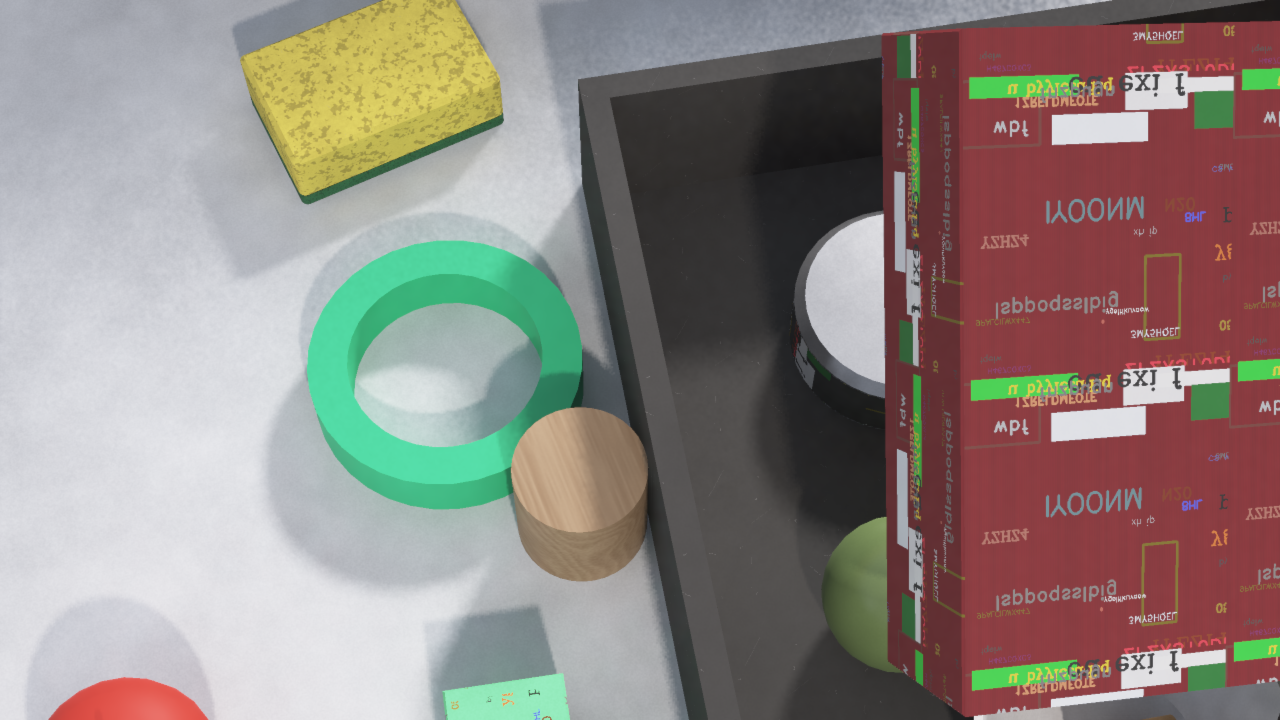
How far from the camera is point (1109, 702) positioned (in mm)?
755

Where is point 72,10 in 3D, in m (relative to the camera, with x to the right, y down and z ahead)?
(-0.250, -0.154, 0.907)

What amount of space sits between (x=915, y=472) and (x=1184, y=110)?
13.3 cm

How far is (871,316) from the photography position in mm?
794

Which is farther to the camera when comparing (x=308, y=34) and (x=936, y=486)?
(x=308, y=34)

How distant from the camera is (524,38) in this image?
2.954ft

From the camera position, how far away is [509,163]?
871 millimetres

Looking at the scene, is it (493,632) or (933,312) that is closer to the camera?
(933,312)

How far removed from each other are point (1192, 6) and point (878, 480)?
22.6 cm

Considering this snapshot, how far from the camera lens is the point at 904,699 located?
760 millimetres

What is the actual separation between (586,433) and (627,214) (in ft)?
0.275

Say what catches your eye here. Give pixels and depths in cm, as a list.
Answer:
- sponge (372, 92): 84.7 cm

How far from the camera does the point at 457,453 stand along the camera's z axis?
78.2 centimetres

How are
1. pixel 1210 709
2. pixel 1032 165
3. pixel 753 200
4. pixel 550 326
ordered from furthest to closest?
1. pixel 753 200
2. pixel 550 326
3. pixel 1210 709
4. pixel 1032 165

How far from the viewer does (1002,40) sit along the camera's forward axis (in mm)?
580

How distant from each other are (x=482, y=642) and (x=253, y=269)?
7.46 inches

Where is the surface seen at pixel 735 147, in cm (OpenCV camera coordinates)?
(3.9, -8.7, 84.4)

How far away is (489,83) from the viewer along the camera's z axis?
2.790 ft
